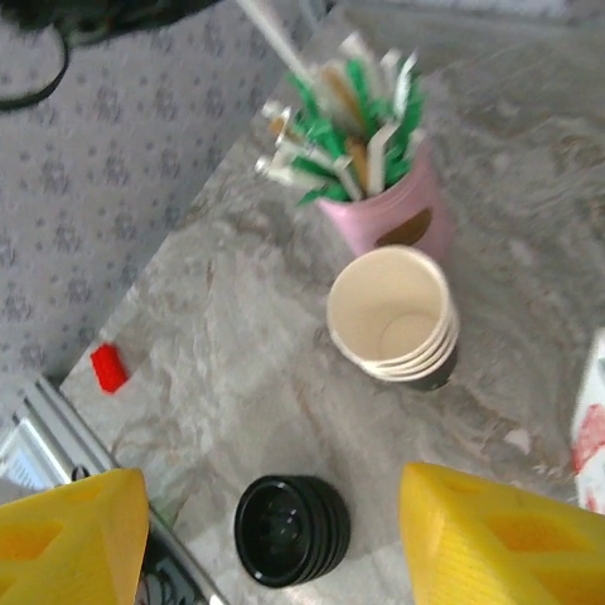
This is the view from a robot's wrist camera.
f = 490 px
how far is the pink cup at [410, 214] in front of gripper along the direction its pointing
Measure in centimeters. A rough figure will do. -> 35
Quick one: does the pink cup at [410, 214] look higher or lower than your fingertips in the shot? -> Higher
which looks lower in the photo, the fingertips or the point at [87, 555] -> The point at [87, 555]
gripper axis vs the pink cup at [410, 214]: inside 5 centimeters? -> No
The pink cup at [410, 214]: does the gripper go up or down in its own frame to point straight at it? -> down
